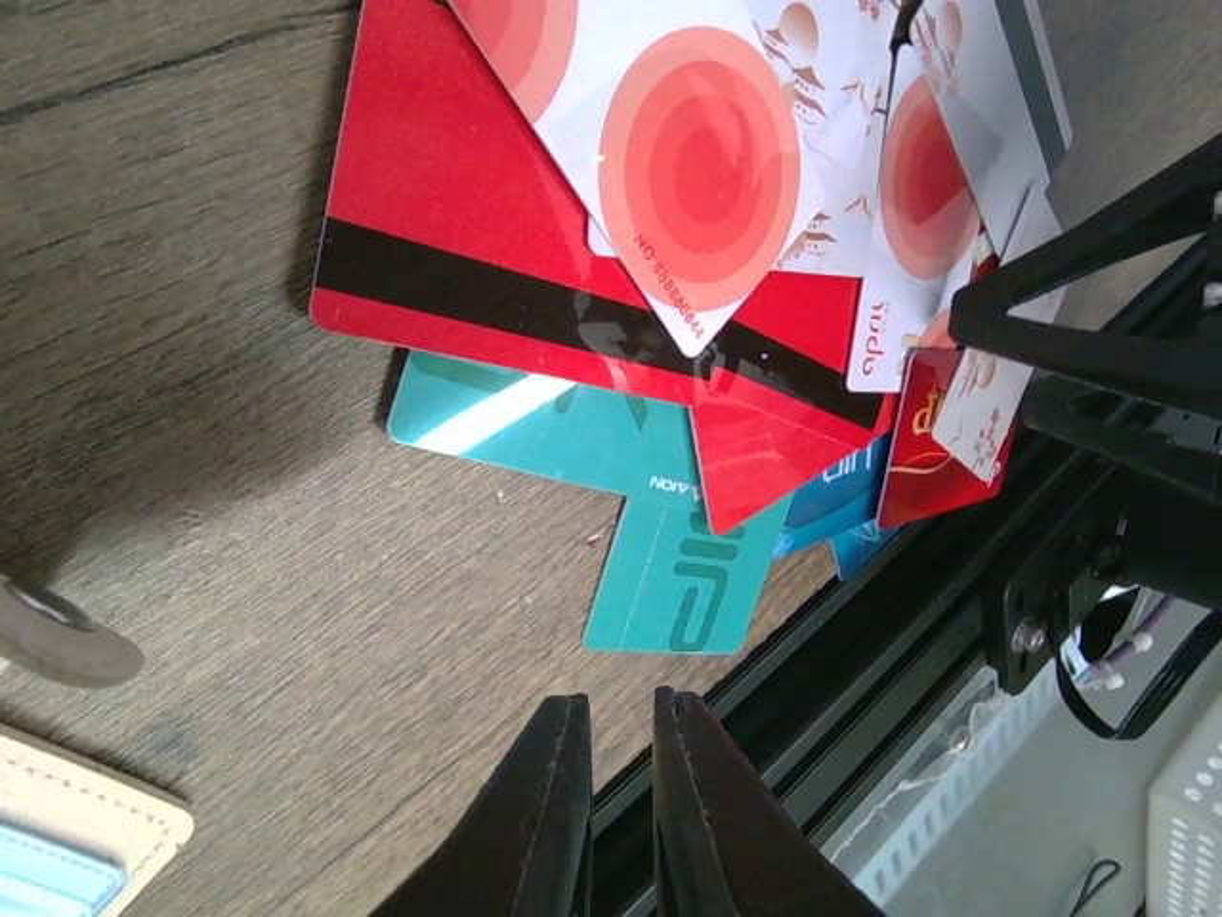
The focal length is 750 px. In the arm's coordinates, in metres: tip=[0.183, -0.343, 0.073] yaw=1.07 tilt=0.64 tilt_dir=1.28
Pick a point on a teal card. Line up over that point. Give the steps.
Teal card: pixel (688, 575)
Going straight down, the gripper lands at: (424, 562)
Gap right in the image: about 0.067 m
Gap up in the image: about -0.023 m
Image right, in the arm's axes = (cos(yaw), sin(yaw)) = (cos(1.07), sin(1.07)) = (0.480, 0.877)
Image up, in the arm's axes = (-sin(yaw), cos(yaw)) = (-0.877, 0.480)
Move = gap right * image right + gap up * image up = 0.067 * (0.480, 0.877) + (-0.023) * (-0.877, 0.480) = (0.052, 0.048) m
New position = tip + move = (0.183, -0.343) + (0.052, 0.048) = (0.235, -0.295) m
Distance to move = sqrt(0.052^2 + 0.048^2) = 0.071 m
Lined up already (within 0.02 m)? 0.071 >= 0.02, so no
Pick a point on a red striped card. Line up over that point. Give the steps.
Red striped card: pixel (480, 213)
Going straight down, the gripper lands at: (424, 562)
Gap right in the image: about 0.014 m
Gap up in the image: about 0.065 m
Image right, in the arm's axes = (cos(yaw), sin(yaw)) = (cos(1.07), sin(1.07)) = (0.480, 0.877)
Image up, in the arm's axes = (-sin(yaw), cos(yaw)) = (-0.877, 0.480)
Move = gap right * image right + gap up * image up = 0.014 * (0.480, 0.877) + 0.065 * (-0.877, 0.480) = (-0.050, 0.043) m
New position = tip + move = (0.183, -0.343) + (-0.050, 0.043) = (0.133, -0.300) m
Distance to move = sqrt((-0.050)^2 + 0.043^2) = 0.066 m
Lined up already (within 0.02 m)? 0.066 >= 0.02, so no
